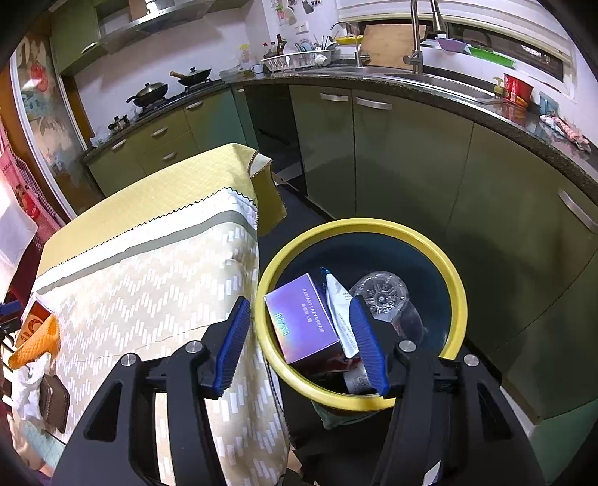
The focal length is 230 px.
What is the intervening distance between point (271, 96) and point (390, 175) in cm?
78.6

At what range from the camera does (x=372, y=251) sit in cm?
30.4

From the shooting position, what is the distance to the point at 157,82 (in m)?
1.253

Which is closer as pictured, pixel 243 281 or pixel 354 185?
pixel 243 281

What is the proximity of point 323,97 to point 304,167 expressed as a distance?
1.588ft

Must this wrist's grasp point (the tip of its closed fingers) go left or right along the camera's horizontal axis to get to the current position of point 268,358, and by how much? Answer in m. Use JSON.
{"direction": "left", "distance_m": 0.026}

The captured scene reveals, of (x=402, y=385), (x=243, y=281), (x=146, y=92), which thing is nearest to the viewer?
(x=402, y=385)

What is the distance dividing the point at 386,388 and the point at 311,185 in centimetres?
121.4

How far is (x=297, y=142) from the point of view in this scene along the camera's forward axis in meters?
1.081

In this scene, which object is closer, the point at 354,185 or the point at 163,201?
the point at 163,201

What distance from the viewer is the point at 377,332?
0.086 meters

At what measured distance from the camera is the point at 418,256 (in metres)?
0.265

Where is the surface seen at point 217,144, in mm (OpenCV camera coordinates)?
(-619, -813, 1647)

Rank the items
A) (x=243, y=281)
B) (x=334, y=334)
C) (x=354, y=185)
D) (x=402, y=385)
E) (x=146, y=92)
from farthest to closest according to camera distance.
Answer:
(x=146, y=92)
(x=354, y=185)
(x=243, y=281)
(x=334, y=334)
(x=402, y=385)

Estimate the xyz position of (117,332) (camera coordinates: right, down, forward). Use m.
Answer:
(-0.194, 0.094, 0.184)

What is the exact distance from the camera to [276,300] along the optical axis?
22.8 centimetres

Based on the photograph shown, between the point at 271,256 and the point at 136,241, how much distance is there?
34.65 inches

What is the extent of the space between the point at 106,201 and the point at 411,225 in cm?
86.8

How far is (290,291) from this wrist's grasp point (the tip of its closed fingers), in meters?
0.101

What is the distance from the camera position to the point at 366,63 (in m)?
0.889

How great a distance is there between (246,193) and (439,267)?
280mm

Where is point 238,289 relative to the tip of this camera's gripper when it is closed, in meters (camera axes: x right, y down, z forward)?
(-0.055, 0.003, 0.082)

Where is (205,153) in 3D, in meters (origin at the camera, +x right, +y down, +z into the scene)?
(-0.169, -0.177, 0.390)

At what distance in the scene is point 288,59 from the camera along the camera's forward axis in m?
1.054

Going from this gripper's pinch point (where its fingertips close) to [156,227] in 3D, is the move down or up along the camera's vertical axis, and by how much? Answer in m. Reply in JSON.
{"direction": "up", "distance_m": 0.064}

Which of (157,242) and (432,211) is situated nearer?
(157,242)

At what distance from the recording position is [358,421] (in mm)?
601
